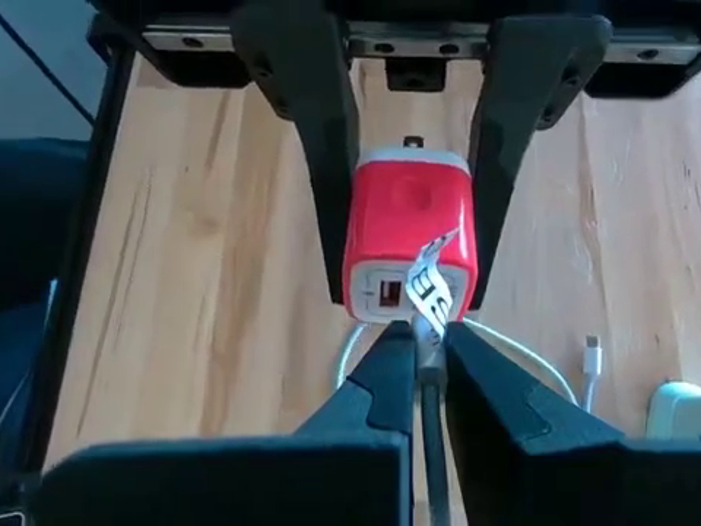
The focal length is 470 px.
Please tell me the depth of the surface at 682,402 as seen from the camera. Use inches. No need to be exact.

Somewhere near 10 inches.

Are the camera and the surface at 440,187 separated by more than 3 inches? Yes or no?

yes

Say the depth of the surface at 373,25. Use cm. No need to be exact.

It's about 14 centimetres away.

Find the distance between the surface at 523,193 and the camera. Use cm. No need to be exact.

That's 33 centimetres.

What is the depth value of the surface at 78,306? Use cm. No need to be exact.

Approximately 34 centimetres.

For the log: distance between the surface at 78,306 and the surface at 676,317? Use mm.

Around 399 millimetres.

